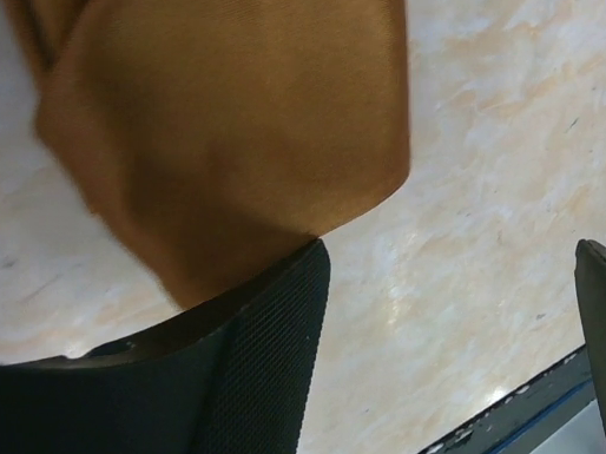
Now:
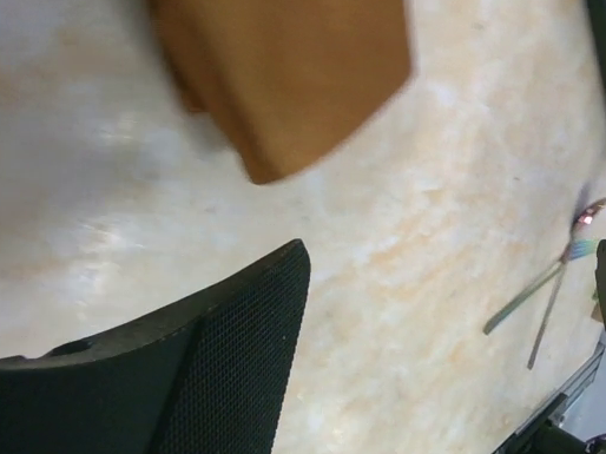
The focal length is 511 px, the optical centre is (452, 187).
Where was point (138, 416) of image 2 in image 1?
on the gripper
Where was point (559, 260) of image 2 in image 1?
out of view
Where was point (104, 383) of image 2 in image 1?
on the gripper
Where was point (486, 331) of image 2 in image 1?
out of view
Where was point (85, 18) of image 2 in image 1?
out of view
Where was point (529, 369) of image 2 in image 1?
out of view
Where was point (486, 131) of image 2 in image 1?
out of view
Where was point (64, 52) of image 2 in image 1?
out of view
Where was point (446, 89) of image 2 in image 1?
out of view
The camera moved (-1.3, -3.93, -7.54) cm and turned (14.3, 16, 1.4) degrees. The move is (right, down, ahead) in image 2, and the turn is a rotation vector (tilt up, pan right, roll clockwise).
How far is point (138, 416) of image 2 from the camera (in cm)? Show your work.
In image 1: it moves with the camera, so can't triangulate
Depth ≈ 6.8 cm
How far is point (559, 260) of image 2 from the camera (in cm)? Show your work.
In image 1: out of view, so can't triangulate
Depth ≈ 53.3 cm
